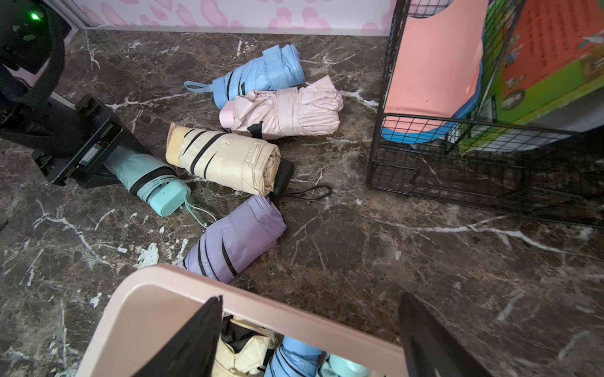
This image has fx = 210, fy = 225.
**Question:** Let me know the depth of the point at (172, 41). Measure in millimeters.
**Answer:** 467mm

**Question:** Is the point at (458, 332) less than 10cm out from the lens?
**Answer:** no

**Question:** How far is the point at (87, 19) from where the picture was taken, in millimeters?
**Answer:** 551mm

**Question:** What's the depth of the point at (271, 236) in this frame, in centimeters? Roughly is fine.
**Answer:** 27cm

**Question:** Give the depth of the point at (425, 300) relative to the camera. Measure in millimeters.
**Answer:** 242mm

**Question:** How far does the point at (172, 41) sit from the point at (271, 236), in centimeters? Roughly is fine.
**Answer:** 48cm

